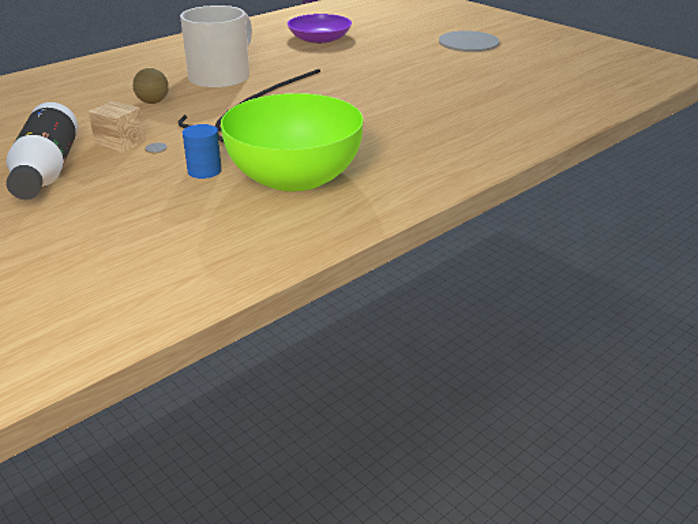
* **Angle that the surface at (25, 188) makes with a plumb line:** 0 degrees
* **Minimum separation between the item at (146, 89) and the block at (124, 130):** 0.074 metres
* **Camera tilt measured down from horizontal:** 33 degrees
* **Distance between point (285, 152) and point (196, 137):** 0.114 metres
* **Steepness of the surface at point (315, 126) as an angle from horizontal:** 63 degrees
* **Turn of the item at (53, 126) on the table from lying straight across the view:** 83 degrees
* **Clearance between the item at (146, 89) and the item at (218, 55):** 0.053 metres
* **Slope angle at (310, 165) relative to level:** 78 degrees
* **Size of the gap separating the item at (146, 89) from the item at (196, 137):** 0.172 metres
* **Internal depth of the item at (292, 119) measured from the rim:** 0.056 metres
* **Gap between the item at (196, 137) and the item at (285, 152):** 0.009 metres
